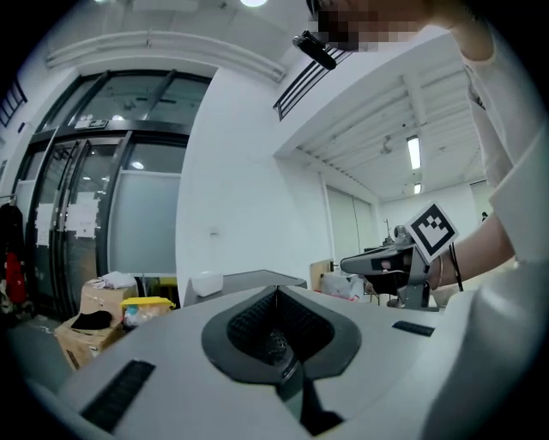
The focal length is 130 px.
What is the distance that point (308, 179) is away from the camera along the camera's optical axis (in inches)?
87.32

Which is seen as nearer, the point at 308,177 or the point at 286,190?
the point at 286,190

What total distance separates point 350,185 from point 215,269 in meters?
3.460

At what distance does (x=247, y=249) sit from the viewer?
143.1 cm

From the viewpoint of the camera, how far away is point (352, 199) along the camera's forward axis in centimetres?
333.0

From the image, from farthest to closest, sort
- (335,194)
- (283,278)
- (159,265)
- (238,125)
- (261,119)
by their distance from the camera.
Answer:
(335,194) → (261,119) → (238,125) → (159,265) → (283,278)

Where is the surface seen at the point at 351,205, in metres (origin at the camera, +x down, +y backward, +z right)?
(-0.397, -3.209, 2.108)

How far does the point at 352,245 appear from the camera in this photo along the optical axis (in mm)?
2903

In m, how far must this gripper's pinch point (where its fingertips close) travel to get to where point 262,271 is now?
0.973

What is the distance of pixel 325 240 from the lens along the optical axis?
2.189m

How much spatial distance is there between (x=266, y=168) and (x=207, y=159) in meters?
0.797

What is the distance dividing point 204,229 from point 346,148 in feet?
8.465

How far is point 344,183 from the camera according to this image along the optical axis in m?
2.847

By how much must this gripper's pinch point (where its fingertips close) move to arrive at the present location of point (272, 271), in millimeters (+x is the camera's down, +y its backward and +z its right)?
(359, -875, -22)

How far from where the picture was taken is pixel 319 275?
1929 millimetres

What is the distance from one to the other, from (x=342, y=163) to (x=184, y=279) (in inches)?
129.09

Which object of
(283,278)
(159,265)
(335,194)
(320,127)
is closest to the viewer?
(283,278)

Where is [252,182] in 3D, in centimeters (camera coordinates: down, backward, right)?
(-48.4, -160.3, -27.6)

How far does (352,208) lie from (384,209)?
7.509 feet

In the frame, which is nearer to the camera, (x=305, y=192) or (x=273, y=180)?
(x=273, y=180)

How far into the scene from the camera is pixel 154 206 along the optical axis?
122.3 centimetres

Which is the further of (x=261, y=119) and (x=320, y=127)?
(x=261, y=119)

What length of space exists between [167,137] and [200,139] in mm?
660

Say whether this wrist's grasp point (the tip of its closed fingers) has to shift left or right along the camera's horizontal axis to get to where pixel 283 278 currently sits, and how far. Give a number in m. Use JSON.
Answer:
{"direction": "right", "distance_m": 0.051}

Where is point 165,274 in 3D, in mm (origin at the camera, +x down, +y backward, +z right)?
(632, -1175, -1258)

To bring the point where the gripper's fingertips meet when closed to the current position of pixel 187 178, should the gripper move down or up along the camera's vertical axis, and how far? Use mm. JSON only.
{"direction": "up", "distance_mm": 499}

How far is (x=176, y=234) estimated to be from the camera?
3.459 feet
